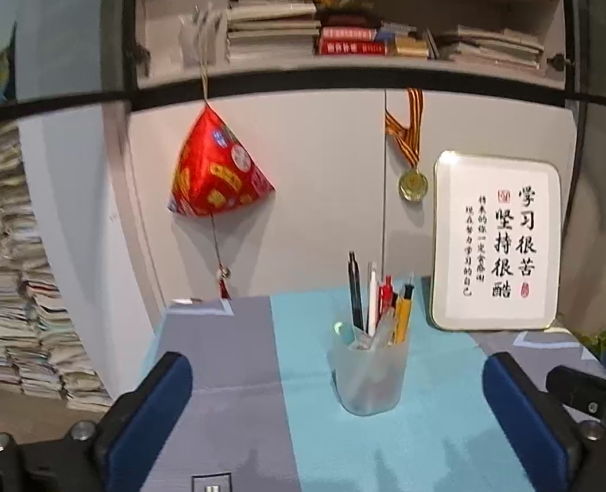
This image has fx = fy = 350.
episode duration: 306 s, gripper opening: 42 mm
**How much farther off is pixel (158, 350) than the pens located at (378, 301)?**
Along the viewing axis, pixel (158, 350) lies beyond the pens located at (378, 301) by 11.0 cm.

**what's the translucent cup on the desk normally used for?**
It's used for holding pens and other writing tools.

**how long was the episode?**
306 s

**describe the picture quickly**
A desk with a blue and grey cover holds a cup of pens and a framed sign with Chinese writing, with a red hanging ornament, a medal and a shelf of books behind it.

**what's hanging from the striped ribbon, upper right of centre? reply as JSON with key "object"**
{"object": "medal"}

